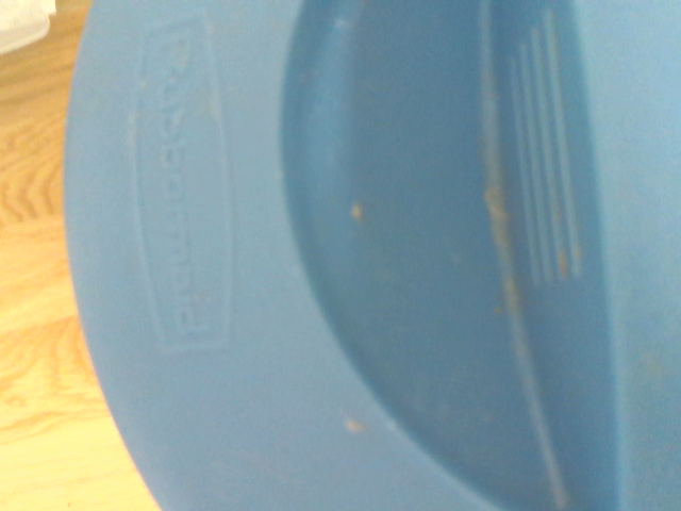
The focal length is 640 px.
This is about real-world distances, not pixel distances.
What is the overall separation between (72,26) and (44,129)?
5.5 cm

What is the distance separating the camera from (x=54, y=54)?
326 mm

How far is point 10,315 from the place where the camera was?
0.308m

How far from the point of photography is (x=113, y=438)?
30.1cm

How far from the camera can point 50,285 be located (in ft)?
1.017

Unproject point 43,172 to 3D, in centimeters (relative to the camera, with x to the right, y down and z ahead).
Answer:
(-14.6, -3.7, 31.7)

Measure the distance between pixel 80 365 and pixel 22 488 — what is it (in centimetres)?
6.0

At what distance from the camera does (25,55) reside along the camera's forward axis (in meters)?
0.325

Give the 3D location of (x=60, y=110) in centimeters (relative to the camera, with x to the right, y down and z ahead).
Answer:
(-13.9, -6.9, 32.1)

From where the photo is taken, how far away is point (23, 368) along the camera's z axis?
305 millimetres

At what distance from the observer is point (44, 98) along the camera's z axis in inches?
12.70

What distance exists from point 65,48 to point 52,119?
0.037m

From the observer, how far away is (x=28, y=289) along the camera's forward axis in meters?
0.310

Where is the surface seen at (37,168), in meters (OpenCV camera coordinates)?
(-0.148, -0.039, 0.318)

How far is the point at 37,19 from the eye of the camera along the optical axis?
283 mm
